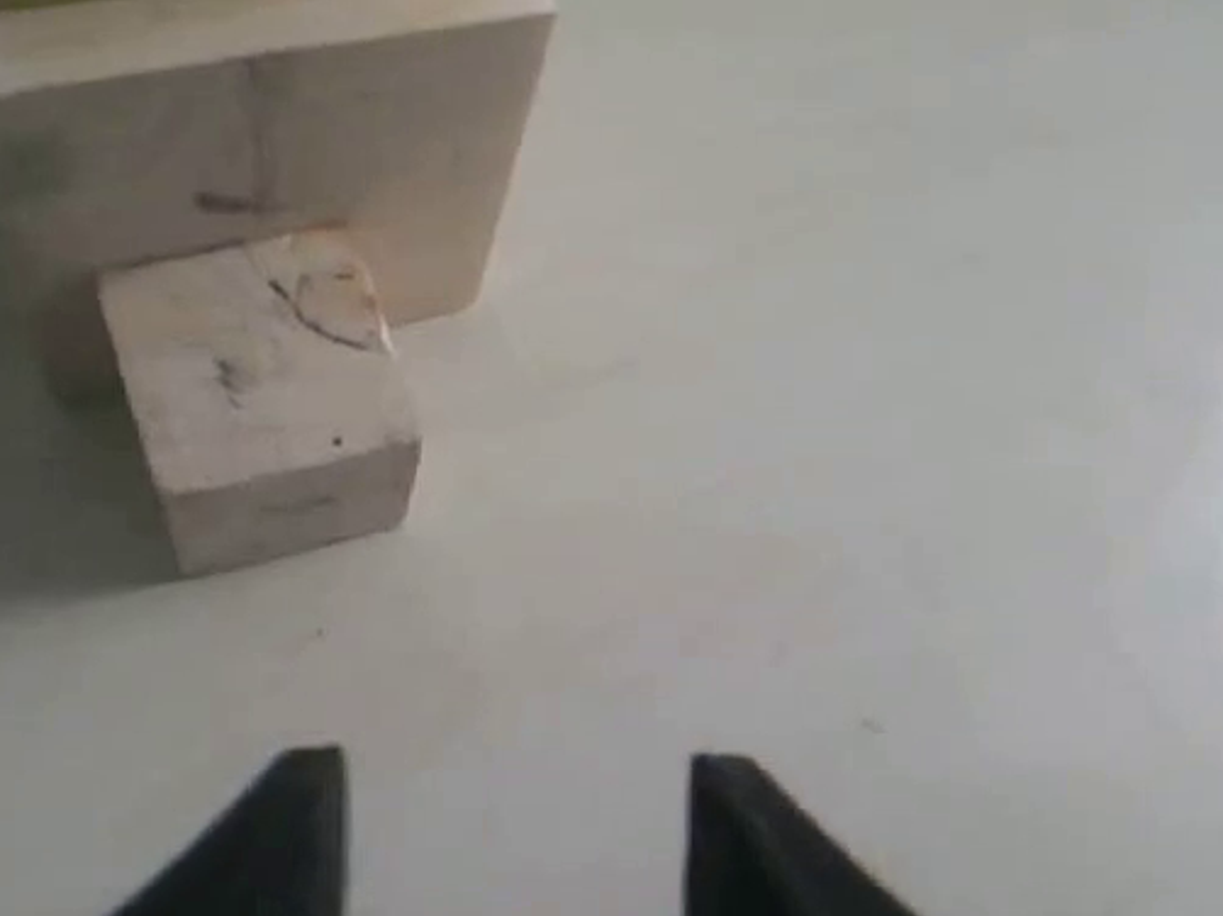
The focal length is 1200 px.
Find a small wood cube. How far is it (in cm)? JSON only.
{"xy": [269, 398], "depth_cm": 17.7}
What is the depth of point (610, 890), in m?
0.20
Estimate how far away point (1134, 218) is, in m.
0.27
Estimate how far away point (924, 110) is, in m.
0.27
